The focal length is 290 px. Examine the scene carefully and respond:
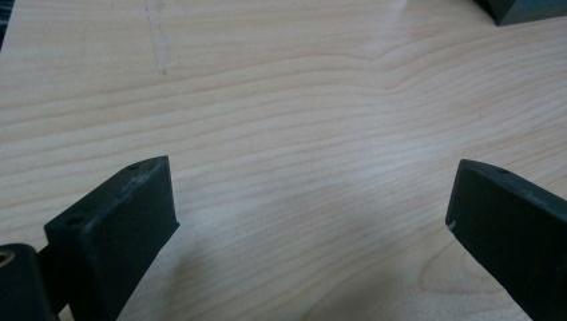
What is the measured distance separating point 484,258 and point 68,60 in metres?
0.205

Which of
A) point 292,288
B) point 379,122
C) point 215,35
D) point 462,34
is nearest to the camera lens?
point 292,288

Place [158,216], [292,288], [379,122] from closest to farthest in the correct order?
[158,216] < [292,288] < [379,122]

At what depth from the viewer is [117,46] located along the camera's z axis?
0.543 ft

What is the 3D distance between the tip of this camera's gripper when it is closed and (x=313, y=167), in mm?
17

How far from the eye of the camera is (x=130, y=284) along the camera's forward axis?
7.0cm

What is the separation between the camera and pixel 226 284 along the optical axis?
0.102 metres

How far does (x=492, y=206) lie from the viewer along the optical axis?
7.6 centimetres

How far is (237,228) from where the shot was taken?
11.2 cm

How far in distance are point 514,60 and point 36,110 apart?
27.3 cm

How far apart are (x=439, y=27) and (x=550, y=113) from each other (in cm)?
8.8

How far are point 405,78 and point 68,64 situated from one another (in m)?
0.187

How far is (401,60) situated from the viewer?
6.96 inches

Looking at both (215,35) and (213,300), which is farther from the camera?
(215,35)

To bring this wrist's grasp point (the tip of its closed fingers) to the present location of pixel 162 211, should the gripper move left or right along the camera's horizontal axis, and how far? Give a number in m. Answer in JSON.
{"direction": "left", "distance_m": 0.045}

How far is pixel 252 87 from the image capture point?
6.07 inches

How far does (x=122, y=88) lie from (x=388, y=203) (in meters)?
0.140

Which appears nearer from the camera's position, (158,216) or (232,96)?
(158,216)

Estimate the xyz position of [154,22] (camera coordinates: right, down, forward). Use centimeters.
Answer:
(-8.1, -8.7, 18.1)

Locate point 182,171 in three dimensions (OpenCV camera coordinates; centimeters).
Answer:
(-4.3, 0.5, 12.4)

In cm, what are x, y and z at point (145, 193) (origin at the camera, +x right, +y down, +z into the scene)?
(-3.6, 0.8, 7.5)

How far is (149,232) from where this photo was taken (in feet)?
0.253

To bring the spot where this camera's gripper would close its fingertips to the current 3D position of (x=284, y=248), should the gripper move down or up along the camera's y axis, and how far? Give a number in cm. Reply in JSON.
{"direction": "down", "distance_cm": 2.6}

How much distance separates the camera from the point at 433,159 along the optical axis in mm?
137

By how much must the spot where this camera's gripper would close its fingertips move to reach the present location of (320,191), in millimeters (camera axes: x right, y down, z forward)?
(6, 6, 10)

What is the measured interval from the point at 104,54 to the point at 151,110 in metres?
0.054
